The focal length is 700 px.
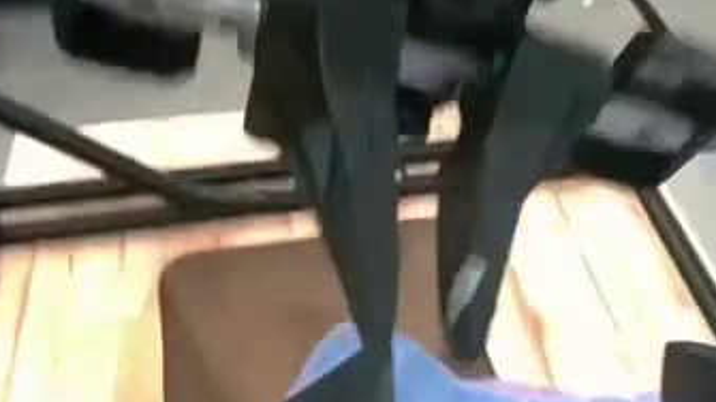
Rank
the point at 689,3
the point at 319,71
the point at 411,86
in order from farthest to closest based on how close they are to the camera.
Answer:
the point at 689,3 → the point at 411,86 → the point at 319,71

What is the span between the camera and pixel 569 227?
0.770 metres

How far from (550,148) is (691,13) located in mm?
2804

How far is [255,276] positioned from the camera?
0.473 metres

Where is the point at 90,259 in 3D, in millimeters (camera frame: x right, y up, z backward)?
(-276, -64, -773)

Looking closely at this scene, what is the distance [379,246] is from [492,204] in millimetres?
29

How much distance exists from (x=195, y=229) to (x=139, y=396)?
0.205 m

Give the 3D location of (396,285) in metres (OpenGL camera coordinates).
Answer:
(0.009, -0.018, -0.147)

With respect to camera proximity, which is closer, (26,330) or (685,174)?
(26,330)

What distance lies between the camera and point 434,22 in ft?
0.593

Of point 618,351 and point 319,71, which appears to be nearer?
point 319,71

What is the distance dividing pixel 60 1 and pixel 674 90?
0.161m

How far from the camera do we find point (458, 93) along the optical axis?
0.198m

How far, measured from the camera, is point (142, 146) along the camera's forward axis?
89.1 cm

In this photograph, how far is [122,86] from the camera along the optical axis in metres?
2.232

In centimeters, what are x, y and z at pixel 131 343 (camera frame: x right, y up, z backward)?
(-21.4, -13.8, -69.5)

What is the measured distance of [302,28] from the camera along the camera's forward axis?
0.164 metres

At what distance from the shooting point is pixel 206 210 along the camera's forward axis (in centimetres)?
79.1

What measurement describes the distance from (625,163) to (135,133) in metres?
0.779

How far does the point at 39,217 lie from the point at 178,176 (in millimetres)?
148

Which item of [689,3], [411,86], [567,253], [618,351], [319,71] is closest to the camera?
[319,71]

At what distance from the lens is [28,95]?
2.213 m

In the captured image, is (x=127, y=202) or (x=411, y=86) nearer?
(x=411, y=86)
